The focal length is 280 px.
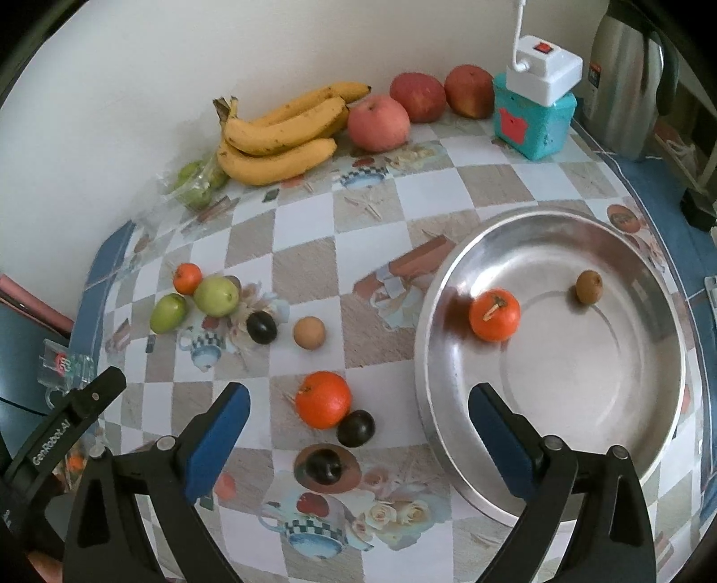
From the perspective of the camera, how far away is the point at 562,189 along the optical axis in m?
0.210

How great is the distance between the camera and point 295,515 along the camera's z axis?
0.167 metres

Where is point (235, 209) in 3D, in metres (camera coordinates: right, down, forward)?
(-0.159, -0.130, 0.319)

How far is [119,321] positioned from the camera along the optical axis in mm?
321

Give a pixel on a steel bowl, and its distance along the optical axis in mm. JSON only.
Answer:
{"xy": [429, 323], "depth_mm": 169}

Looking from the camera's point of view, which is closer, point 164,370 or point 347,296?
point 347,296

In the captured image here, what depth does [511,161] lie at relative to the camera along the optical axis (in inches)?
9.42

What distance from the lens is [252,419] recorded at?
0.209 m

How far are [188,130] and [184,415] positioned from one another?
0.450m

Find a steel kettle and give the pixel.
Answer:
(628, 80)

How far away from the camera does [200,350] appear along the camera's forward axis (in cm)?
25.3

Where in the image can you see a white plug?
[548, 73]

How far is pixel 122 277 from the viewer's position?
366mm

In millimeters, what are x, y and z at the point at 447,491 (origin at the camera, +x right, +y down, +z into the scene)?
(62, 125, 152)

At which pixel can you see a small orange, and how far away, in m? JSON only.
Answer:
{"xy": [187, 277], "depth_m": 0.265}

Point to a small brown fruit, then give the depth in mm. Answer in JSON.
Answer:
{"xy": [589, 287], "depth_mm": 155}

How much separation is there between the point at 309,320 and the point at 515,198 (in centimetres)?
22.1

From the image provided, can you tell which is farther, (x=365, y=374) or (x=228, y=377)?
(x=228, y=377)

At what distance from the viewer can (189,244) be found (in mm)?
322

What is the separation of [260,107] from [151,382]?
0.423m

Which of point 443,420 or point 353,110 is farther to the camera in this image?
point 353,110

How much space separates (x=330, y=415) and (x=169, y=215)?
458 mm
